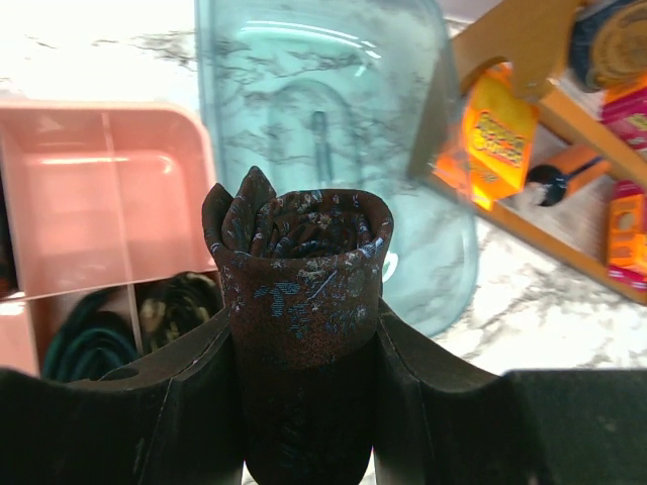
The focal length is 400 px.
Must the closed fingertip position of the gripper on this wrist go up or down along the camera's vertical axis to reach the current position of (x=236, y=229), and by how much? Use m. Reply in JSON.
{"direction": "up", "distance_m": 0.023}

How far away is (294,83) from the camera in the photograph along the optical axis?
1.334 feet

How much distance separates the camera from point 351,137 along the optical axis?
43.2 centimetres

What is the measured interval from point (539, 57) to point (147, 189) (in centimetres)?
35.4

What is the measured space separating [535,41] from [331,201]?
331mm

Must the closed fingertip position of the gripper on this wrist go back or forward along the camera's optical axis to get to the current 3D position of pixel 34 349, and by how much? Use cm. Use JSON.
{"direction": "forward", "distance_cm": 9.5}

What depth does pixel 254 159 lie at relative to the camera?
382mm

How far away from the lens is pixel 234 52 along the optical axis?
380mm

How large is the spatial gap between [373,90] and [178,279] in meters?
0.308

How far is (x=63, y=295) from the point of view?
25.5 centimetres

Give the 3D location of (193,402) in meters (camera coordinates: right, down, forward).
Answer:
(-0.023, 0.027, 0.069)

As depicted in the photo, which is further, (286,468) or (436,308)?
(436,308)

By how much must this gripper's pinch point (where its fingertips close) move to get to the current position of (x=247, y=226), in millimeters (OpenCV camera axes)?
(-17, -25, -33)

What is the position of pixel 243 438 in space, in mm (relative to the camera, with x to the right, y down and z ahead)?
(-22, 51, 106)

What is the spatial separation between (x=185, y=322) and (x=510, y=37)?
1.281 feet

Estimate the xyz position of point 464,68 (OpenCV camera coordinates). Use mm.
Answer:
(152, -197, 432)

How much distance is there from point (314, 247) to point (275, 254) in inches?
0.52

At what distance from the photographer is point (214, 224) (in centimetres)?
10.3

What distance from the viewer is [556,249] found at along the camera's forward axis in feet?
1.756

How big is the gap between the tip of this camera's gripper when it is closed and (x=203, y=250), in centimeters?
21.1

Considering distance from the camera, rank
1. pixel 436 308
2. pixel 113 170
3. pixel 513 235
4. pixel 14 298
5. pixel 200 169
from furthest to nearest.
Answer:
1. pixel 513 235
2. pixel 436 308
3. pixel 113 170
4. pixel 200 169
5. pixel 14 298

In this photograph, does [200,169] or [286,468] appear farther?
[200,169]

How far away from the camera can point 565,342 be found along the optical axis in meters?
0.566

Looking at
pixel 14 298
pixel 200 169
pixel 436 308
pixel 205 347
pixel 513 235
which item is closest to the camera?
pixel 205 347

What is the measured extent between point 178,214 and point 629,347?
0.710m

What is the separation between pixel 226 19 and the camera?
36.9 centimetres
